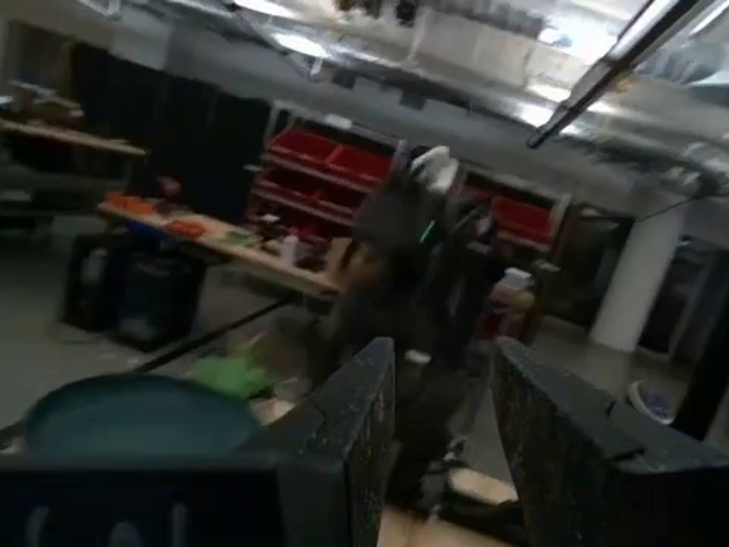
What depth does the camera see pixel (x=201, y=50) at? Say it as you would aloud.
four hundred ninety-one centimetres
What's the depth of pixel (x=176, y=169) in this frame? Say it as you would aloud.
four hundred fifty-three centimetres
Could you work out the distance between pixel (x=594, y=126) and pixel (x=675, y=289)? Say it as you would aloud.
one hundred ninety centimetres
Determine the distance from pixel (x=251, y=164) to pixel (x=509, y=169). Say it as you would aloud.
two hundred forty-nine centimetres
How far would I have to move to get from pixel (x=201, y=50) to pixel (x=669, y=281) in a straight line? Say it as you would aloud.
five hundred twenty-six centimetres
